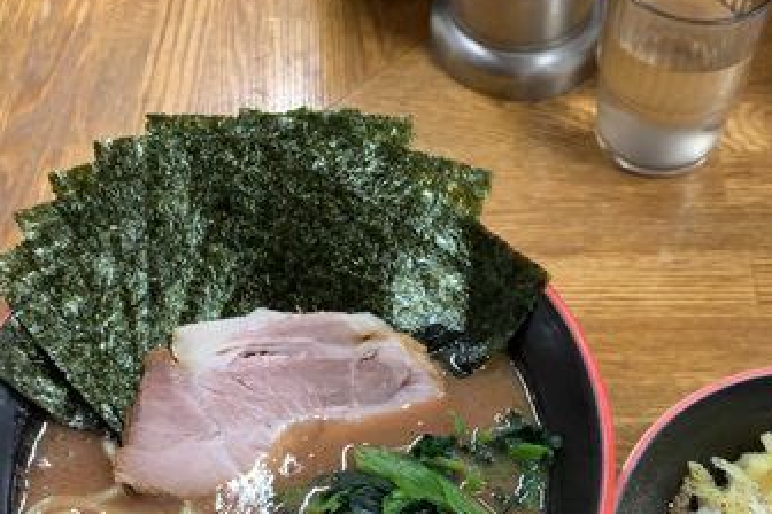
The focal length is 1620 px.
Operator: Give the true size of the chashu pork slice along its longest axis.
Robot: About 10.2 cm
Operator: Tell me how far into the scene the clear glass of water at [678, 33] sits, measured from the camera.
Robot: About 54.9 cm
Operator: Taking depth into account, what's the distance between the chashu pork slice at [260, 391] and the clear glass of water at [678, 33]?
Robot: About 18.6 cm
